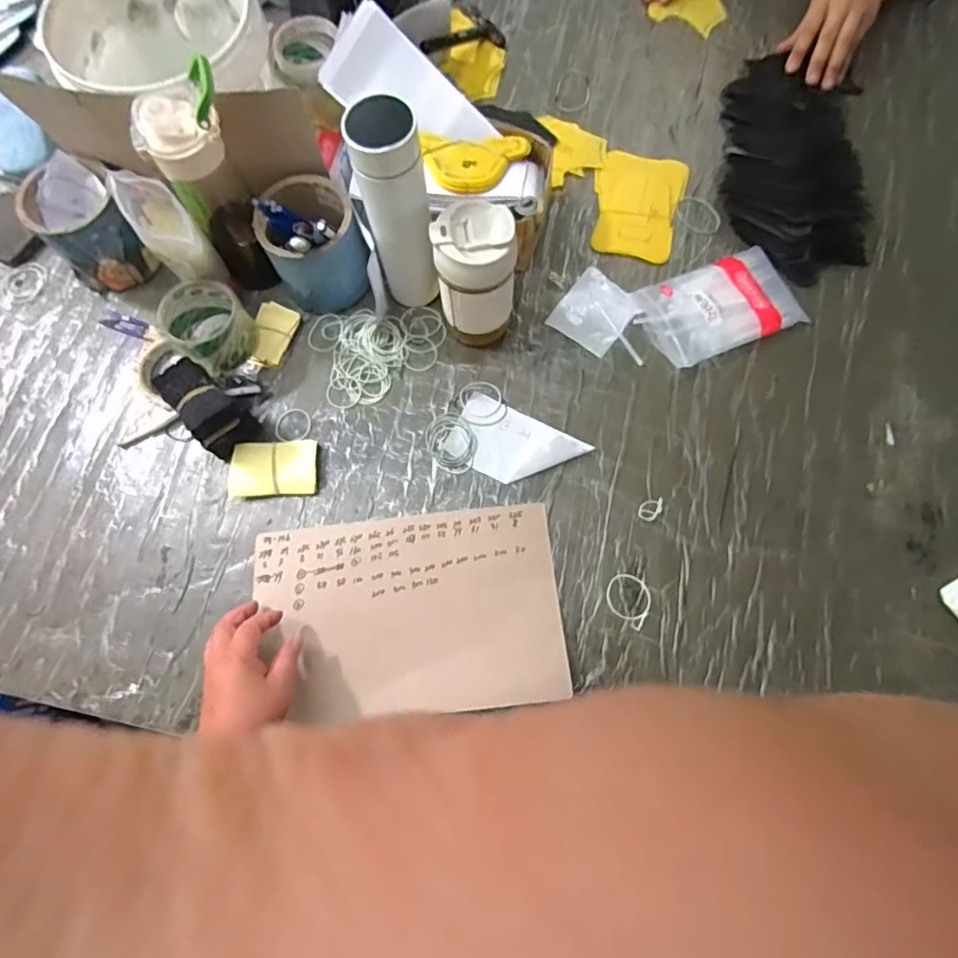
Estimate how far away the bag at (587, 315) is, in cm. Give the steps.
Endpoints: (555, 307), (642, 365)
Physical size ≈ 12.8 cm
Apparent size = √((642 - 555)² + (365 - 307)²) = 105 px
Focal length ≈ 530 px
Depth = focal length × physical size / apparent size = 530 × 12.8 / 105 = 64.6 cm
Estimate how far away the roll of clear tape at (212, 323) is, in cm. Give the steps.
Endpoints: (172, 288), (245, 361)
Physical size ≈ 11.7 cm
Apparent size = √((245 - 172)² + (361 - 288)²) = 103 px
Depth = focal length × physical size / apparent size = 530 × 11.7 / 103 = 60.2 cm
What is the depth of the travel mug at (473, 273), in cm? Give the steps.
Endpoints: (465, 200), (490, 345)
Physical size ≈ 15.8 cm
Apparent size = √((490 - 465)² + (345 - 200)²) = 147 px
Depth = focal length × physical size / apparent size = 530 × 15.8 / 147 = 57.0 cm
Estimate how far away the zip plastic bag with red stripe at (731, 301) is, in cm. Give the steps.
Endpoints: (648, 336), (785, 283)
Physical size ≈ 17.6 cm
Apparent size = √((785 - 648)² + (336 - 283)²) = 147 px
Depth = focal length × physical size / apparent size = 530 × 17.6 / 147 = 63.5 cm
